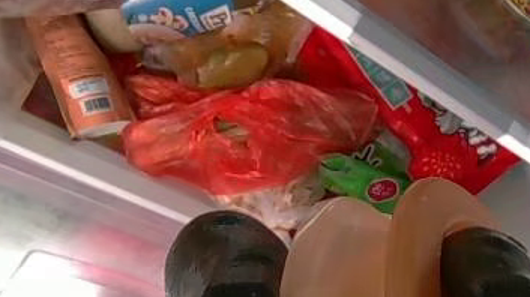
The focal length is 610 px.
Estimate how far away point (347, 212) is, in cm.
10.1
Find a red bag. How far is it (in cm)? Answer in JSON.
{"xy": [257, 137], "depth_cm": 44.6}
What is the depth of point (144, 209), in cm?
46.7
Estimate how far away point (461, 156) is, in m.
0.464
